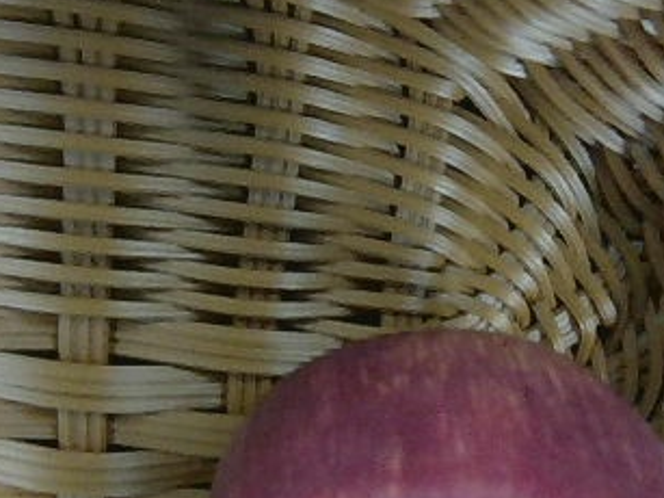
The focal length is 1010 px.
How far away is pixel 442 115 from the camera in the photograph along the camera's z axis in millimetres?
188

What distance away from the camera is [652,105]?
0.576 ft

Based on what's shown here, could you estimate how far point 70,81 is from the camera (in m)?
0.173

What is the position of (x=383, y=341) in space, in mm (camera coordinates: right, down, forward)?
(8, 14, 154)

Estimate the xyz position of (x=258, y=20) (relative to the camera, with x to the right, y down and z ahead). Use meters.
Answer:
(-0.013, -0.040, 0.177)

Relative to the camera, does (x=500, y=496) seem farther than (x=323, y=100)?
No

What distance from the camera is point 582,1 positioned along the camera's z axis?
159 millimetres

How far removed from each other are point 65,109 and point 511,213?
0.277 feet

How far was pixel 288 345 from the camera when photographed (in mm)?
192

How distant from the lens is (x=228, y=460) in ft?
0.498

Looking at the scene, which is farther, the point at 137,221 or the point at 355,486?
the point at 137,221

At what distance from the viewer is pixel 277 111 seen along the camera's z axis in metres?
0.181

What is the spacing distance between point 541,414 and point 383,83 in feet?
0.253

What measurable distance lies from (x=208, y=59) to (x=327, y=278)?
0.046m

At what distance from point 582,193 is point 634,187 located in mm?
10

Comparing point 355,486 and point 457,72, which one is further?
point 457,72

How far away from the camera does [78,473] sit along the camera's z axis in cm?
18.9

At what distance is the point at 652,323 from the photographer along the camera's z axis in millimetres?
207

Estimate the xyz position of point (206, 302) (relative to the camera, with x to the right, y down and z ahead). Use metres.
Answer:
(-0.023, 0.010, 0.186)

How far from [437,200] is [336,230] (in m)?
0.021

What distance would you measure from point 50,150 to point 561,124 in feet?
0.310
